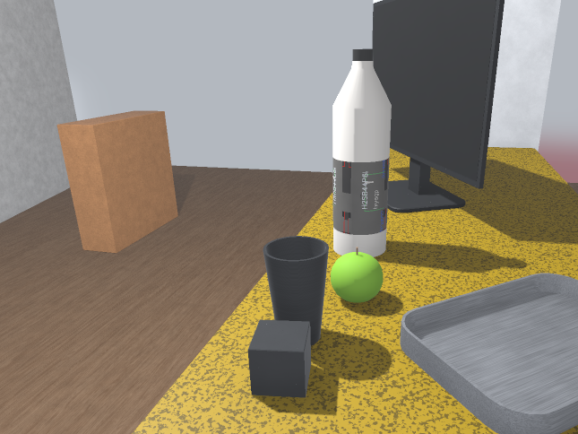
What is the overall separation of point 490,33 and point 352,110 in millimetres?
255

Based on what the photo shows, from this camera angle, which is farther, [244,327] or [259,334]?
[244,327]

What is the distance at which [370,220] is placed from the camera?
712 mm

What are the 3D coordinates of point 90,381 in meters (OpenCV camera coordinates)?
(-0.801, 0.667, 1.898)

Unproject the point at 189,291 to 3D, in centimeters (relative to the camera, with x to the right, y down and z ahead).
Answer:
(-55.4, 41.9, 260.4)

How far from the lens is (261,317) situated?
22.59 inches

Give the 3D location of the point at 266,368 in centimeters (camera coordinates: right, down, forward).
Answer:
(-2.1, 14.0, 42.7)

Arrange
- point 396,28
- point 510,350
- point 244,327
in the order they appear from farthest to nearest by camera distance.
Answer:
point 396,28 → point 244,327 → point 510,350

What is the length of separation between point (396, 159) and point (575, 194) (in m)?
0.537

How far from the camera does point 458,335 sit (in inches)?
20.11

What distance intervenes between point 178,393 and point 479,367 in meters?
0.301

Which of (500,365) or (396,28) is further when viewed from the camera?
(396,28)

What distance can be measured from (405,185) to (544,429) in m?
0.785

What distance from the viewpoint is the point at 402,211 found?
0.935 m

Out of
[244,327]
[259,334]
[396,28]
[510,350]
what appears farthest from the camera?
[396,28]

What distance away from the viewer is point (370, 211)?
707 mm

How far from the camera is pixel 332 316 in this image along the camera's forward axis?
57.0cm

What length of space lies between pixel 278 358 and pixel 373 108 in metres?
0.391

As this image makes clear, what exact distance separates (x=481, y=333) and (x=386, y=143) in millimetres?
309

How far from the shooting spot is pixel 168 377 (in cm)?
189.4

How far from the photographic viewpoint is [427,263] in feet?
2.312

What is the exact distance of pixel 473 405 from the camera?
397mm

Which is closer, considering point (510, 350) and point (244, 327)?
point (510, 350)
